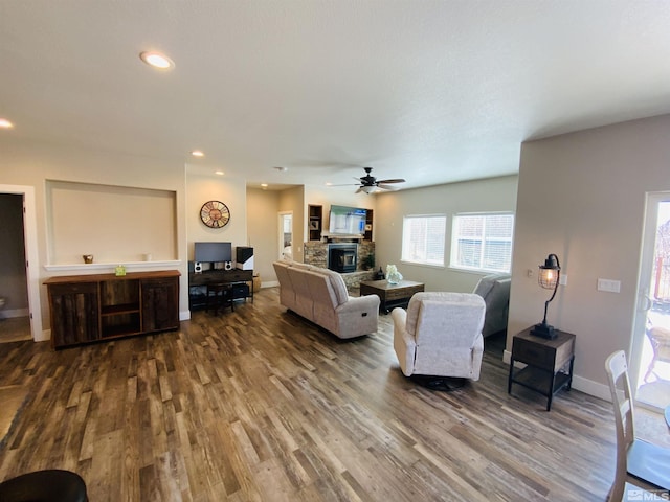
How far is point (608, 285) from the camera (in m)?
2.872
